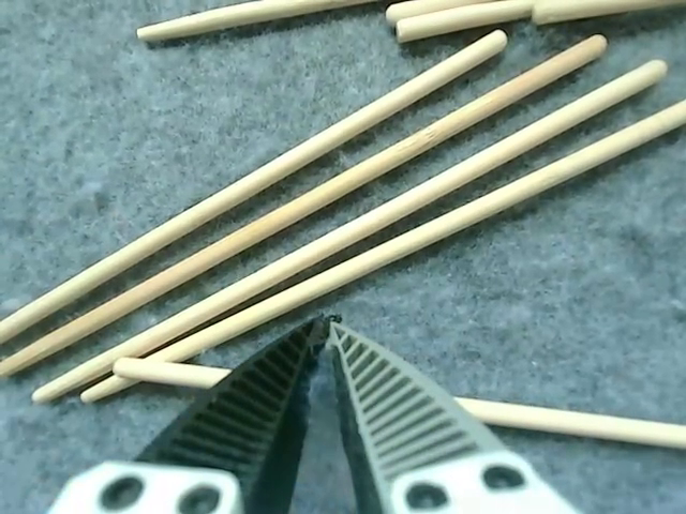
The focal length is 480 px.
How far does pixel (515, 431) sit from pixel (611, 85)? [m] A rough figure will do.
0.09 meters

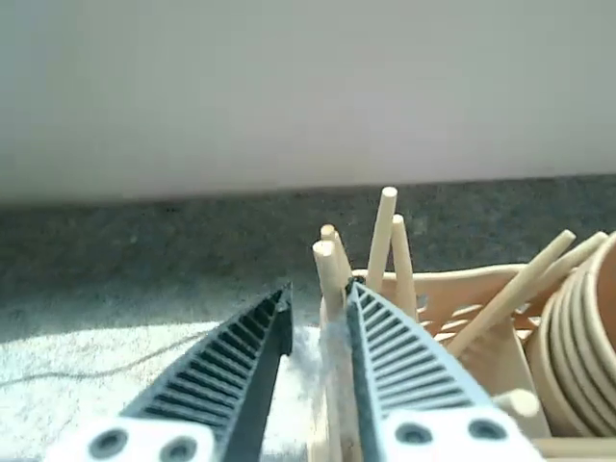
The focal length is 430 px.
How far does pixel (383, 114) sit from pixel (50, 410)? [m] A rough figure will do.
0.29 meters

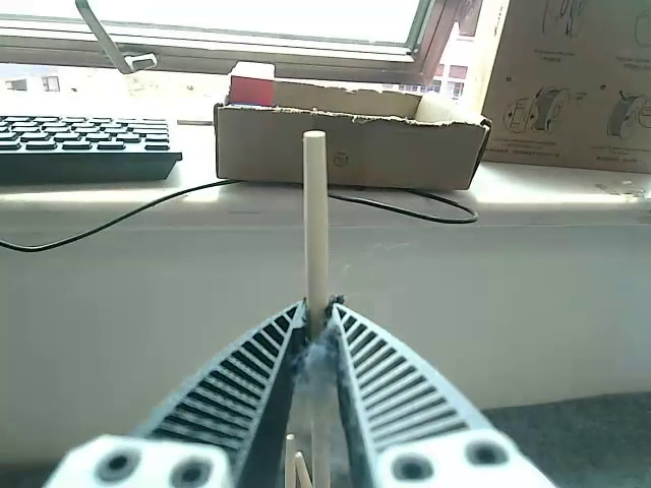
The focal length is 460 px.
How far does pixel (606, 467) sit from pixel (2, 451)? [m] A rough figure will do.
0.56 meters

